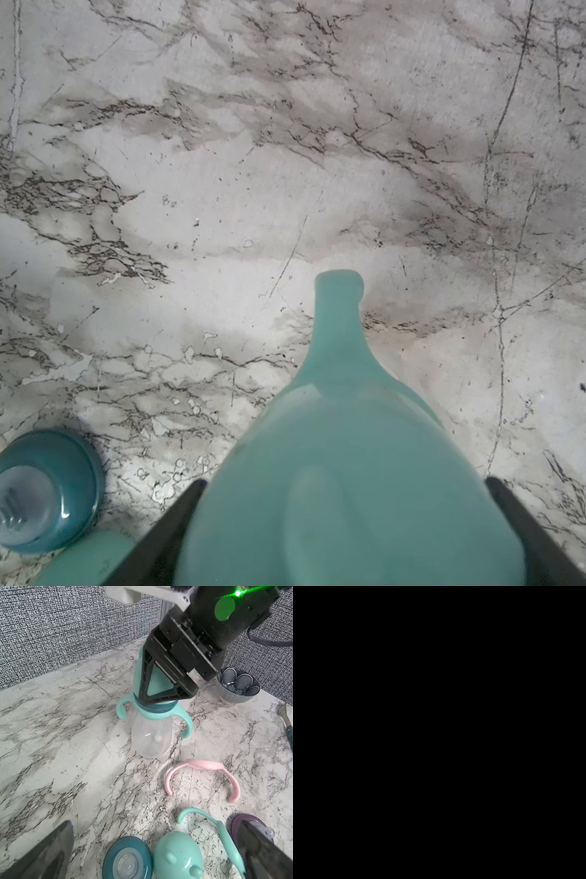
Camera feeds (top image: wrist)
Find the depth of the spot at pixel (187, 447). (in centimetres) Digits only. 25
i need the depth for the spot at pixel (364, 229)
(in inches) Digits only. 9
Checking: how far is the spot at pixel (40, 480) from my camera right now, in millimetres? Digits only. 236
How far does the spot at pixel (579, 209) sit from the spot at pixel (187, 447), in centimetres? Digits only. 28
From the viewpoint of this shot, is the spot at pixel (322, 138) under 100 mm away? No
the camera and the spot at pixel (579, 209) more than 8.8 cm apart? Yes
